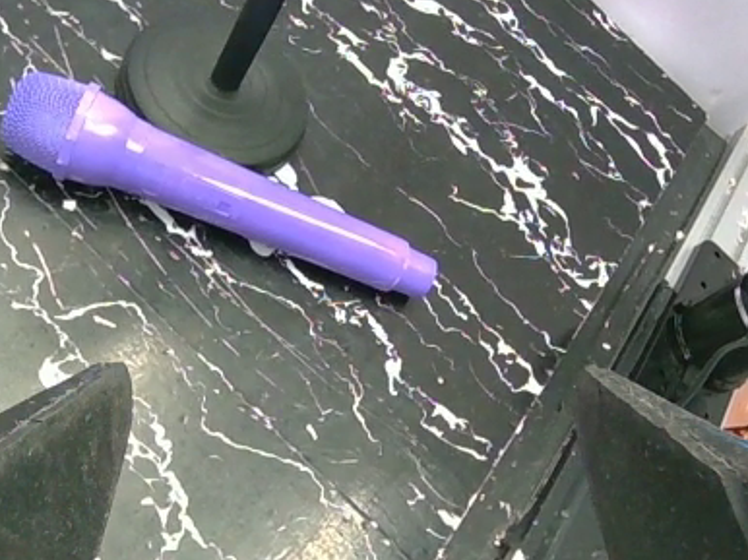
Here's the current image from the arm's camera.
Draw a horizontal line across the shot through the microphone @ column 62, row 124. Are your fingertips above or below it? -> The fingertips appear below the microphone @ column 62, row 124 in the shot.
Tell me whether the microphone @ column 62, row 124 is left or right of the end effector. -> Pretty sure it's left.
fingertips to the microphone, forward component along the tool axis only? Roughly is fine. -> That'd be 8 inches.
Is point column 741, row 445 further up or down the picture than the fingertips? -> In the picture, point column 741, row 445 appears further down.
